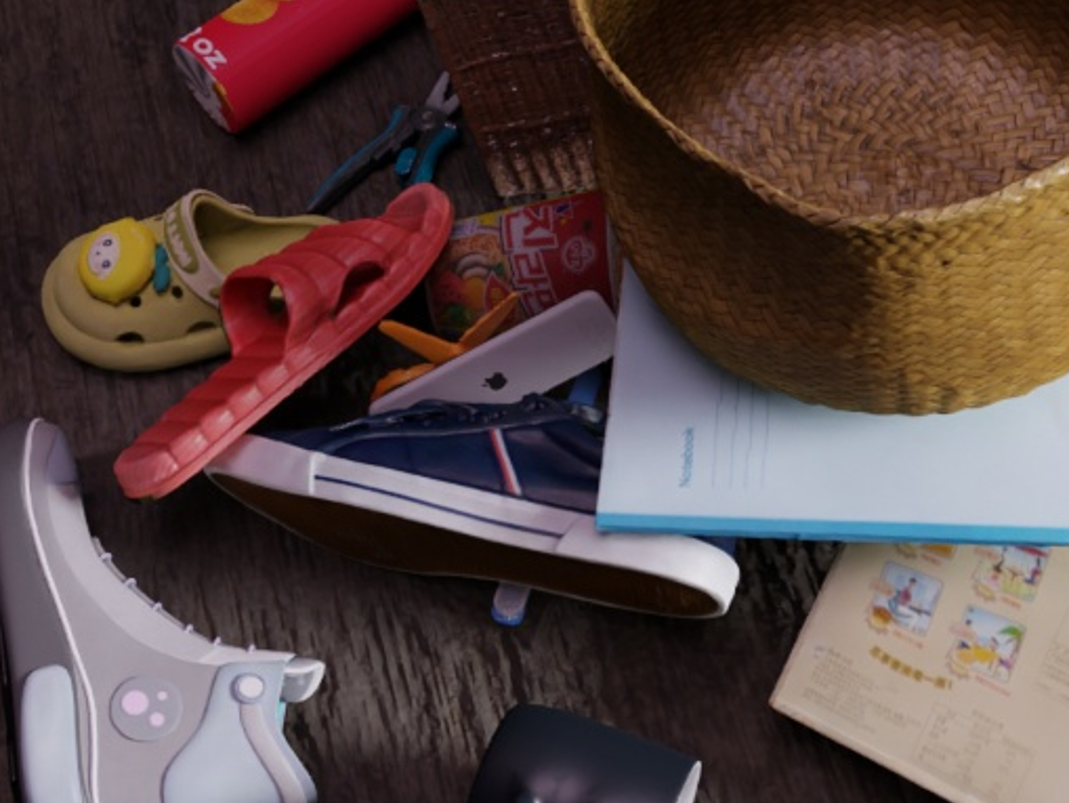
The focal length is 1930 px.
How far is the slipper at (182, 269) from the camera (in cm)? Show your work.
Opposite edges: (48, 331), (330, 223)
Physical size across the line of sight ≈ 17.4 cm
Size in the image = √((330 − 48)² + (331 − 223)²) = 302 px
Depth = focal length × physical size ÷ size in the image = 1930 × 17.4 ÷ 302 = 111.2 cm
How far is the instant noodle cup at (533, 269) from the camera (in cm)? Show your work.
Opposite edges: (425, 285), (612, 245)
Physical size across the line of sight ≈ 10.9 cm
Size in the image = √((612 − 425)² + (285 − 245)²) = 191 px
Depth = focal length × physical size ÷ size in the image = 1930 × 10.9 ÷ 191 = 110.1 cm
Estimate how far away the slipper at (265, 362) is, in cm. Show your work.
Opposite edges: (115, 465), (444, 191)
Physical size across the line of sight ≈ 23.1 cm
Size in the image = √((444 − 115)² + (465 − 191)²) = 428 px
Depth = focal length × physical size ÷ size in the image = 1930 × 23.1 ÷ 428 = 104.2 cm
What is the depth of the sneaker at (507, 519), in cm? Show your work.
Opposite edges: (207, 472), (736, 563)
Physical size across the line of sight ≈ 28.3 cm
Size in the image = √((736 − 207)² + (563 − 472)²) = 537 px
Depth = focal length × physical size ÷ size in the image = 1930 × 28.3 ÷ 537 = 101.7 cm
